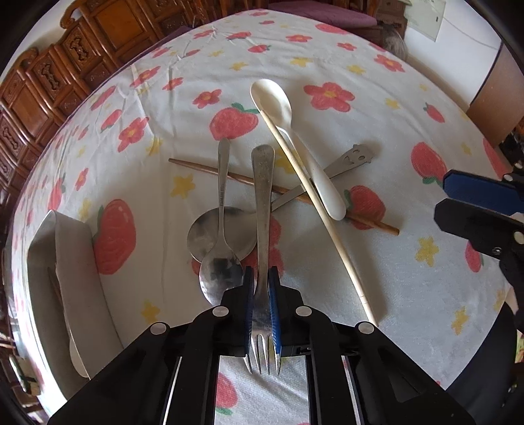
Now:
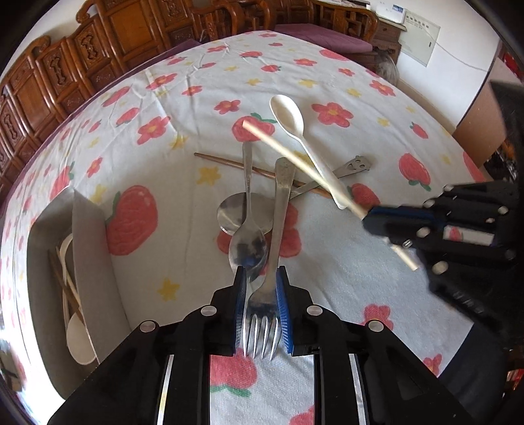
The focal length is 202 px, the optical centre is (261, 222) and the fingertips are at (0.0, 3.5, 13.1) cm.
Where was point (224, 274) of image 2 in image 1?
[199, 299]
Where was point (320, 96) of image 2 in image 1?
[315, 76]
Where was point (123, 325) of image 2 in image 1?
[115, 343]
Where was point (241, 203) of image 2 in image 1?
[213, 221]
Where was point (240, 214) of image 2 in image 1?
[214, 231]
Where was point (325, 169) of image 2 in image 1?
[314, 167]
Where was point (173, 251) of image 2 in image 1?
[150, 272]
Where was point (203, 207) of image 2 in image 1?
[177, 224]
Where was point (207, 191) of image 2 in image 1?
[180, 205]
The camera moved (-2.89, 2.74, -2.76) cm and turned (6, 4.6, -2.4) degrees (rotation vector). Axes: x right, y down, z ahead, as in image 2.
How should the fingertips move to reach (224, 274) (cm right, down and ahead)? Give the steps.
Same point in image 1: (199, 299)
Lens distortion: too large to triangulate
Estimated depth ≈ 15.1 cm
Right of the camera ≈ -2.9 cm
Down from the camera ≈ 4.0 cm
From the fingertips = (right, down, depth) − fingertips = (-2.9, 4.0, 15.1) − (0.0, 3.5, 13.1) = (-2.9, 0.5, 2.0) cm
If I closed now, would that point be between the fingertips? no
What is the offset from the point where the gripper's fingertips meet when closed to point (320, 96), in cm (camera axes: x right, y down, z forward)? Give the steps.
Same point in image 1: (315, 76)
Lens distortion: large, but it has little effect on this depth
With the camera's turn undone = (315, 76) rotated by (-6, -4.6, 2.4) degrees = (300, 110)
Shift in x = 300 − 320 = -20 px
Pixels from centre = 300 − 261 = 39 px
Depth = (focal length × move right − pixels from centre × move ahead) ÷ shift = (202 × (-2.89) − 39 × (-2.76)) ÷ (-20) = (-583.78 − (-107.64)) ÷ (-20) = -476.14 ÷ (-20) = 23.8 cm
Right of the camera ≈ 8.4 cm
Down from the camera ≈ -17.9 cm
From the fingertips = (right, down, depth) − fingertips = (8.4, -17.9, 23.8) − (0.0, 3.5, 13.1) = (8.4, -21.4, 10.7) cm
If I closed now, would that point be between the fingertips? no
